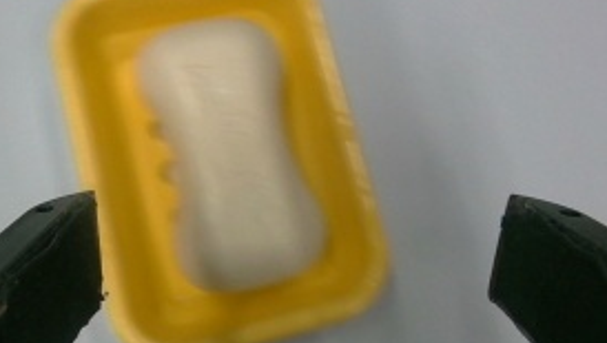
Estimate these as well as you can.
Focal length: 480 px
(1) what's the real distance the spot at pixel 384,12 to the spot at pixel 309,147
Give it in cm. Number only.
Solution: 8.1
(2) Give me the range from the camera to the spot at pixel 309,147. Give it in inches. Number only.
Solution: 7.2
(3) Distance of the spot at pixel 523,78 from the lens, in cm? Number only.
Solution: 23.3
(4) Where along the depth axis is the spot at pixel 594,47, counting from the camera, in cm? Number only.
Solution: 24.5
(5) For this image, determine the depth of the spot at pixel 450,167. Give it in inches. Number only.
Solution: 8.5
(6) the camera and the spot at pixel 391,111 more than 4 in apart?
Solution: Yes
